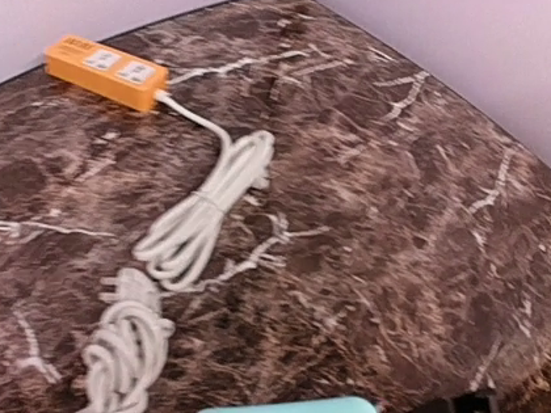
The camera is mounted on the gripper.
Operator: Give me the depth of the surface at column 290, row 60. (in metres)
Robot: Roughly 0.586 m from the viewpoint.
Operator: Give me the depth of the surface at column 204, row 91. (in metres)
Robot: Roughly 0.513 m from the viewpoint.
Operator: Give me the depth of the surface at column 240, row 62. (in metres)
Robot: Roughly 0.563 m from the viewpoint.
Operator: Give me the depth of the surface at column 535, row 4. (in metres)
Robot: Roughly 0.535 m from the viewpoint.
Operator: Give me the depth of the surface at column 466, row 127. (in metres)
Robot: Roughly 0.572 m from the viewpoint.
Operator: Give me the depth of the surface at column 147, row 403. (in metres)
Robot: Roughly 0.290 m from the viewpoint.
